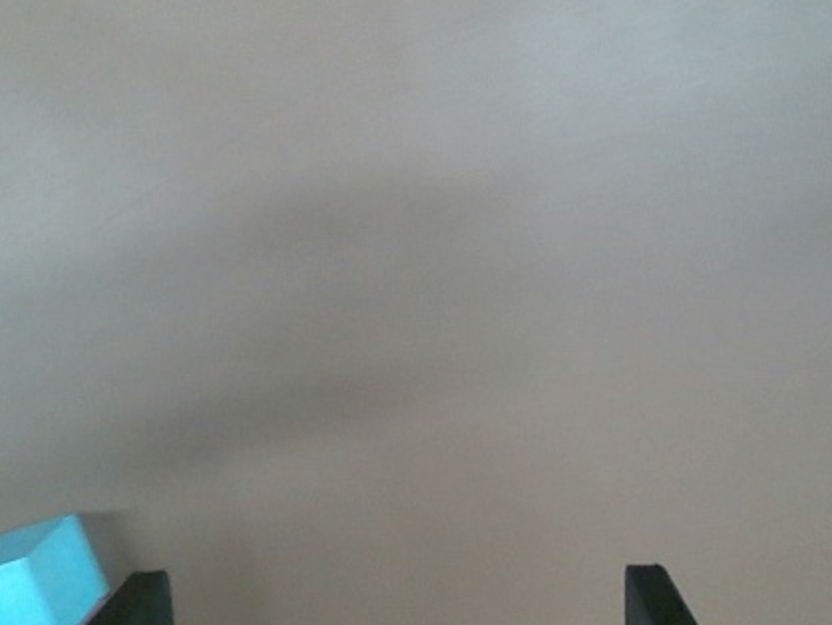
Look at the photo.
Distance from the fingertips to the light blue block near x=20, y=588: 40 centimeters.
